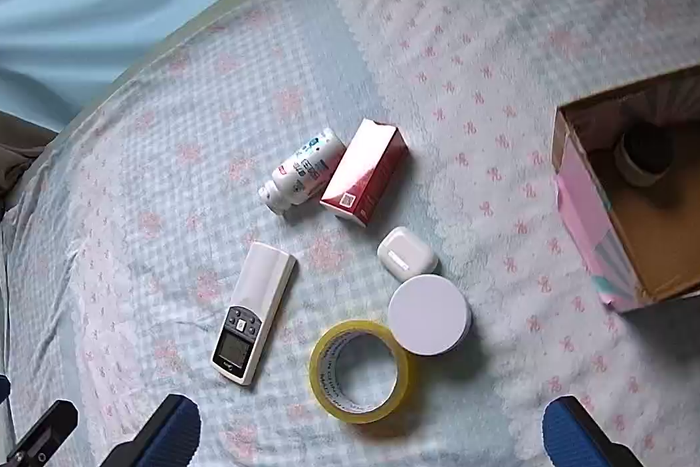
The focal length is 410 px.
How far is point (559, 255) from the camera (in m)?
0.366
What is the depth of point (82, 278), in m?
0.575
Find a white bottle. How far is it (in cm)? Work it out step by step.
Position in the image: (306, 172)
Opposite edges: (266, 205), (341, 142)
Size in pixels = √((341 − 266)² + (205 − 142)²) = 98 px
Physical size ≈ 10.6 cm
Distance = focal length × physical size / size in pixels = 410 × 10.6 / 98 = 44.3 cm
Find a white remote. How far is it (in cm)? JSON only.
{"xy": [266, 269], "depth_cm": 44.0}
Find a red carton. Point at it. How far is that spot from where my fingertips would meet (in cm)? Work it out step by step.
Where the fingertips would meet: at (372, 396), depth ≈ 12.9 cm
Red carton: at (376, 148), depth ≈ 40.1 cm
Forward = object depth − fingertip depth = 40.1 − 12.9 = 27.2 cm
Right of the fingertips ≈ 0.7 cm
Down from the fingertips ≈ -17.4 cm
Distance = √(forward² + right² + down²) = √(27.2² + 0.7² + (-17.4)²) = 32.3 cm
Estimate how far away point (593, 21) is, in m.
0.377
